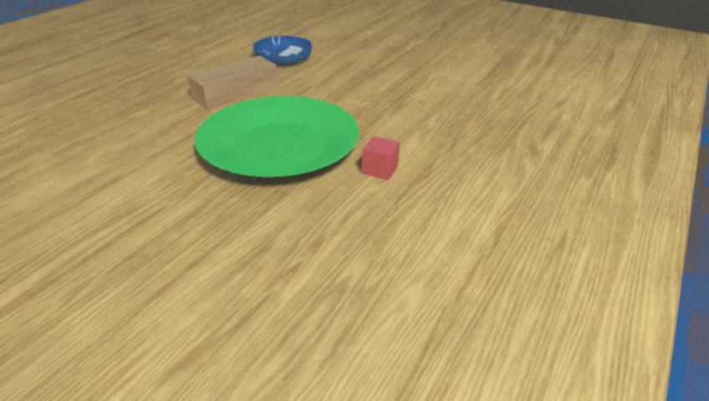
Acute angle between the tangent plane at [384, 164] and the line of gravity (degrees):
0
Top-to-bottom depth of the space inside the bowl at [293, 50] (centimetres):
1.6
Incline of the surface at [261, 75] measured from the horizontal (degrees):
90
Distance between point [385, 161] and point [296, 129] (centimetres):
13.3
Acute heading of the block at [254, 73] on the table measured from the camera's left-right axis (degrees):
41
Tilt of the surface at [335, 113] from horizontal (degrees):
26
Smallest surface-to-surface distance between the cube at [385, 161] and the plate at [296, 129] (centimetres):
1.4
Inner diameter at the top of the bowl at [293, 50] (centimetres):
8.2
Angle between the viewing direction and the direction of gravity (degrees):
53
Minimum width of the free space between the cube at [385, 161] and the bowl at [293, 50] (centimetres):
25.4
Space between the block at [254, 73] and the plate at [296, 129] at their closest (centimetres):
4.3
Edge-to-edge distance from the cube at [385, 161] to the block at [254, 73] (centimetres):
20.8
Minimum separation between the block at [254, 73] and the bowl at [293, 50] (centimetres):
2.7
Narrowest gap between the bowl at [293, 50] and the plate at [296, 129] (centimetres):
12.2
